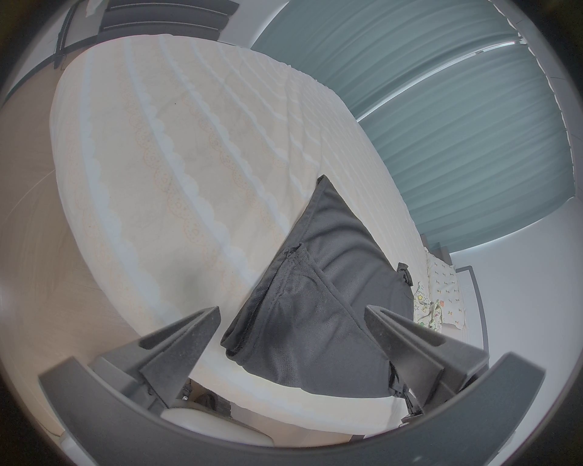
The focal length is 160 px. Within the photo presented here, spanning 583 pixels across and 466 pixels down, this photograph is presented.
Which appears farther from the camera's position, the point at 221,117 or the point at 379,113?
the point at 379,113

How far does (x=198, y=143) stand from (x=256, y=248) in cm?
13.8

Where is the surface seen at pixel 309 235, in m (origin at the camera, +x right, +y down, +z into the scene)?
(0.025, 0.004, 0.210)

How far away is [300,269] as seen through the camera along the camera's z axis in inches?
6.99

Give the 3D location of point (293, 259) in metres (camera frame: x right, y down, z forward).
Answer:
(0.003, 0.030, 0.177)

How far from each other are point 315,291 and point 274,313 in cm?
6.1

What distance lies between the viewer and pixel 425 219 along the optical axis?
4.585ft

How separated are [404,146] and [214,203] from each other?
1688 mm

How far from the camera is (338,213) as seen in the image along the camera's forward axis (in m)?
0.278

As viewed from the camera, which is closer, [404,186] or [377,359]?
[377,359]

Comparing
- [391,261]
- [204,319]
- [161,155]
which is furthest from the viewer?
[391,261]

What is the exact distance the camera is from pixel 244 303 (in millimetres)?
136

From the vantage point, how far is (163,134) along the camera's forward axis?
4.85 inches

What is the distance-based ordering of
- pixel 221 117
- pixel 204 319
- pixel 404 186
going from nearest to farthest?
1. pixel 204 319
2. pixel 221 117
3. pixel 404 186

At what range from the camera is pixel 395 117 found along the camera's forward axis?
1.038 m

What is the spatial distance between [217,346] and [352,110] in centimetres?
176.7

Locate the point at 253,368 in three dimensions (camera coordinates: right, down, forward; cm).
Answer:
(-3.2, 12.0, 11.0)

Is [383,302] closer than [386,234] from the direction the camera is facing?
Yes

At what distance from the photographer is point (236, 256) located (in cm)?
14.6

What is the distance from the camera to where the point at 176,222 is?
118mm

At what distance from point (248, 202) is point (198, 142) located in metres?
0.093

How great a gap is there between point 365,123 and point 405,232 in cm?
112.3

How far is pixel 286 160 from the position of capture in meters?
0.241
